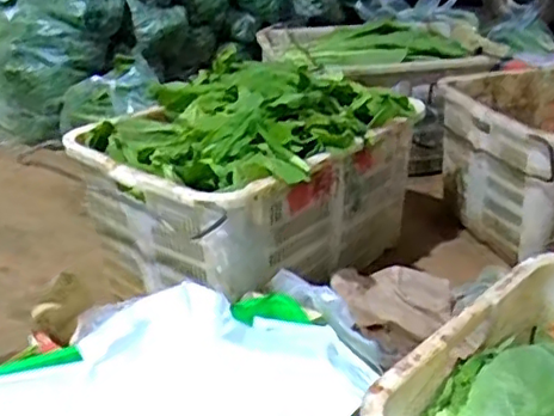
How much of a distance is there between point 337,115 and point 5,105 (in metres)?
1.36

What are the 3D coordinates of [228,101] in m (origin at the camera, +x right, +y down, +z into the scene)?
(-0.097, -0.215, 1.421)

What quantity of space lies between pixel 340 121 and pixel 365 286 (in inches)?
13.41

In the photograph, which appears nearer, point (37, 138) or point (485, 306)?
point (485, 306)

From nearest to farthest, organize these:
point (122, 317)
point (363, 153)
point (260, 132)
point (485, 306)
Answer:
point (485, 306), point (122, 317), point (260, 132), point (363, 153)

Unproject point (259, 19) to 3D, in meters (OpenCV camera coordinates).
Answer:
(-0.067, -0.731, 2.743)

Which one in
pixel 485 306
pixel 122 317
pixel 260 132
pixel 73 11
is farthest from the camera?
pixel 73 11

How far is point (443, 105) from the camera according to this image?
1.67 m

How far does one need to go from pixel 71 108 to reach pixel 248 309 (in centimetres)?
118.7

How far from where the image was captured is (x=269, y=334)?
109.5 cm

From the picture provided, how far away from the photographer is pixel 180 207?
118.8 centimetres

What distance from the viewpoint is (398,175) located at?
5.217ft

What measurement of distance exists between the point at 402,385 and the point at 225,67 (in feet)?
3.38

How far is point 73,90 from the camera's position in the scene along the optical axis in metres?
2.20

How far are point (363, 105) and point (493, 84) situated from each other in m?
0.52

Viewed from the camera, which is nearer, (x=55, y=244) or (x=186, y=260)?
(x=186, y=260)

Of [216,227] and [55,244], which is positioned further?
[55,244]

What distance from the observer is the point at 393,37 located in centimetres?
211.6

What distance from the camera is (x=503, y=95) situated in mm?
1791

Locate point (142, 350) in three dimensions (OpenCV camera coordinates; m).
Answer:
(-0.189, 0.201, 1.003)

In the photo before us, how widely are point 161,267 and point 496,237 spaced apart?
80.7 centimetres

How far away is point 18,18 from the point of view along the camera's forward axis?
7.382 ft

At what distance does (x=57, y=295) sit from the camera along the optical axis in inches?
51.15
